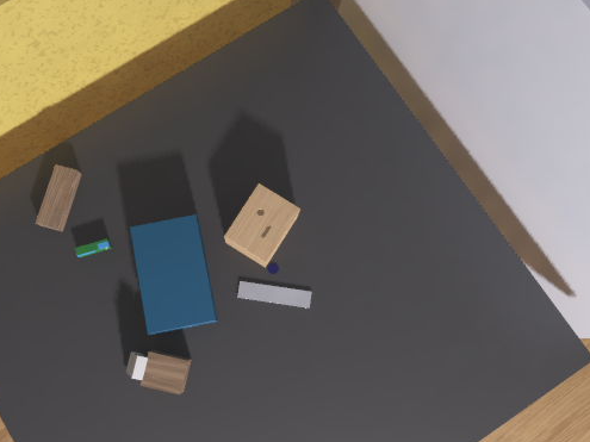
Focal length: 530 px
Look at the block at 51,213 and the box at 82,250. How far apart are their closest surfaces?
approximately 5.1 centimeters
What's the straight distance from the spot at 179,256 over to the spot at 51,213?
approximately 28.8 centimeters
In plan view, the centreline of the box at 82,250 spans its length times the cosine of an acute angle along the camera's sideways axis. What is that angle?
approximately 18°
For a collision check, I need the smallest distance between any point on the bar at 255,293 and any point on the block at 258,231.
approximately 3.6 centimeters
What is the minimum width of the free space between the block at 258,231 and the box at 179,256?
approximately 4.6 centimeters
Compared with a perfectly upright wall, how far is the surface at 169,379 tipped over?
approximately 90°
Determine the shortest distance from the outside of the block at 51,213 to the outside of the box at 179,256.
approximately 15.2 centimeters
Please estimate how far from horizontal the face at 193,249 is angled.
approximately 0°
